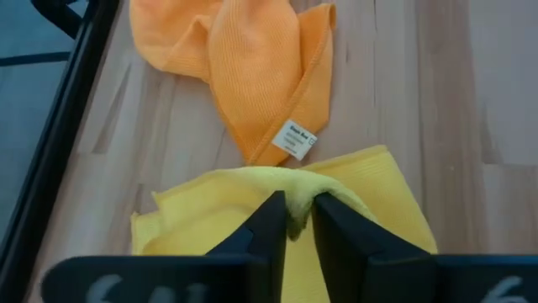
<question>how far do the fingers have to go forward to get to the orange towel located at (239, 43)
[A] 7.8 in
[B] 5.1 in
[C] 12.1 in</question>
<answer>[B]</answer>
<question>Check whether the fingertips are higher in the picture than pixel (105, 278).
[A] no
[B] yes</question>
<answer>[B]</answer>
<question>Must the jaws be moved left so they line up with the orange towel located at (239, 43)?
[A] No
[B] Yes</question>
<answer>[B]</answer>
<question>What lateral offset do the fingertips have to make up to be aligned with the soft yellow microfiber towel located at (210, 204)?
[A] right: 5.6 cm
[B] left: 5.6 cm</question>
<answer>[B]</answer>
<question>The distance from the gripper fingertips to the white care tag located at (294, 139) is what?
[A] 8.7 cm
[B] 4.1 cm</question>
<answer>[A]</answer>
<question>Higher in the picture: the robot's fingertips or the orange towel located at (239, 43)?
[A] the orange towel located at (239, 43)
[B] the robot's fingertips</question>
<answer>[A]</answer>
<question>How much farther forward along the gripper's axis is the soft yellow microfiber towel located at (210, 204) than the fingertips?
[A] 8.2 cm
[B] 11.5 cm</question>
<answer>[A]</answer>
